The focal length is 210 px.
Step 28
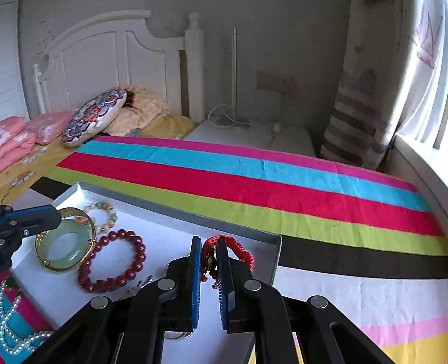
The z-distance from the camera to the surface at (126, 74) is 1009 millimeters.
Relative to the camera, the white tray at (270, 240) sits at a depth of 200 millimeters.
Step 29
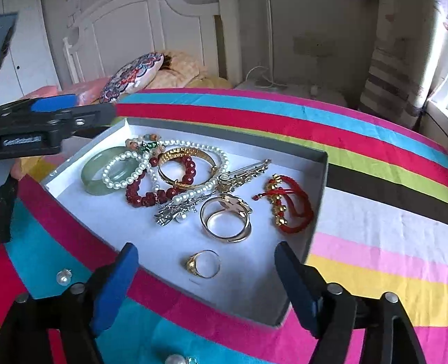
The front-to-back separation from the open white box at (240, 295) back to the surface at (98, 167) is 114 millimeters.
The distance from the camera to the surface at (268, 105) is 370 millimeters.
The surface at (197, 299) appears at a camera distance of 106 millimeters.
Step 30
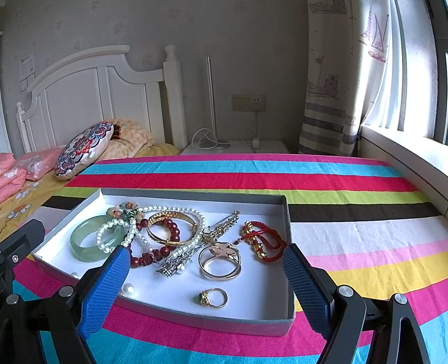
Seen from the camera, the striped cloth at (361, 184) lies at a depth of 346 millimeters.
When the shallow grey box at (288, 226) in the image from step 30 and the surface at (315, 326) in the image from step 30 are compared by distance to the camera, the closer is the surface at (315, 326) in the image from step 30.
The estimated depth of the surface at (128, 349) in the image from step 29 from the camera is 100 millimeters.
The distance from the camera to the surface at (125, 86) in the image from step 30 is 1033 millimeters.
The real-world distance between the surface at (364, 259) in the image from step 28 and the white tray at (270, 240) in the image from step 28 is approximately 129 millimeters.
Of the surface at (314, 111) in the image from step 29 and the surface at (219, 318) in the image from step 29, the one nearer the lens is the surface at (219, 318) in the image from step 29.
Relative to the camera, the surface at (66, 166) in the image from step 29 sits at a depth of 224 millimeters.
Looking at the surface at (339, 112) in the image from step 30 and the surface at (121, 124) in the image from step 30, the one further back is the surface at (121, 124) in the image from step 30.
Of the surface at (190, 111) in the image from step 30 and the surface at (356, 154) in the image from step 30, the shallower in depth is the surface at (356, 154) in the image from step 30.
